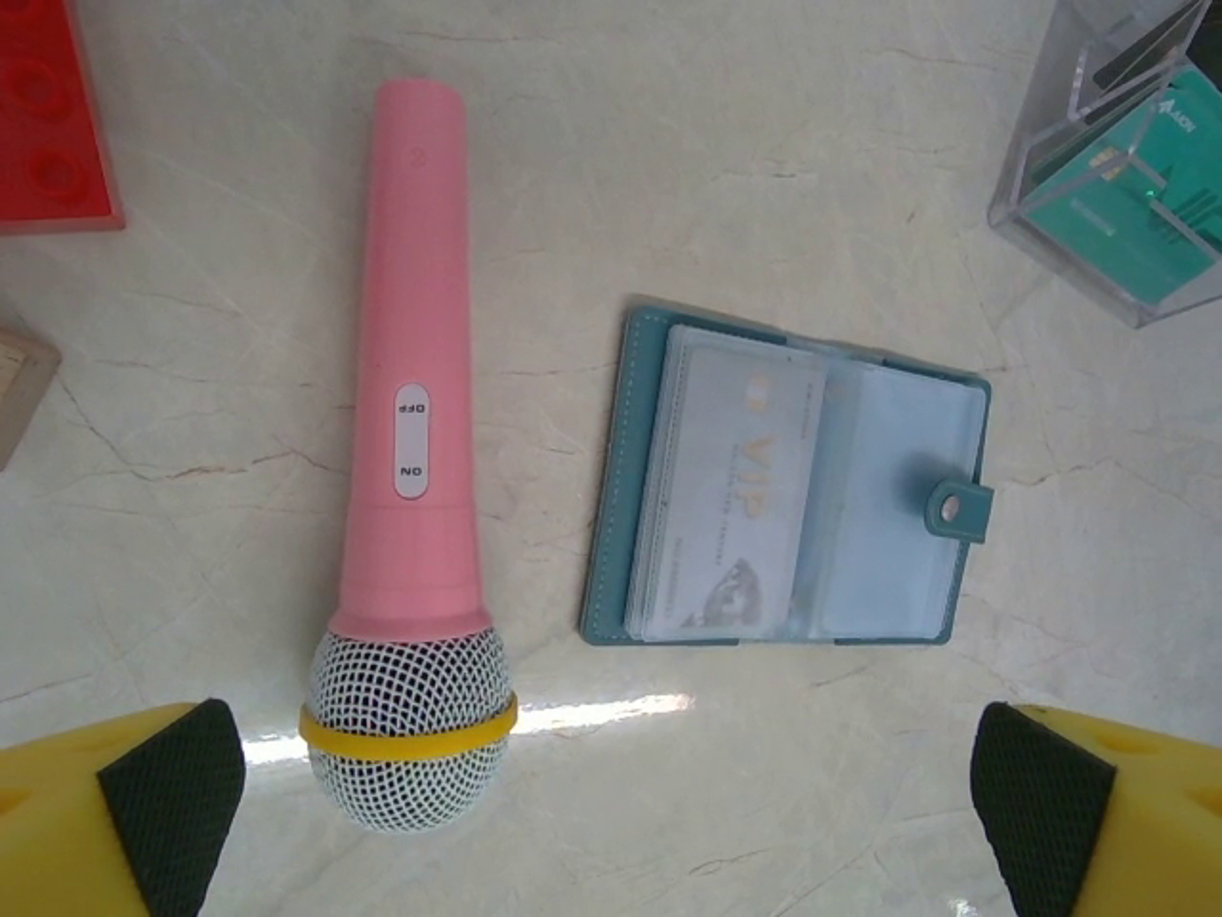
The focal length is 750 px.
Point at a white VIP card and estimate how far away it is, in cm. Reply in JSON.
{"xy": [736, 457], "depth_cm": 23.8}
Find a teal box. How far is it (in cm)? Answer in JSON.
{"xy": [1131, 218], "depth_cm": 27.6}
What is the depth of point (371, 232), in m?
0.184
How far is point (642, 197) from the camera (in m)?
0.227
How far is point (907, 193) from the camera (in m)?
0.269
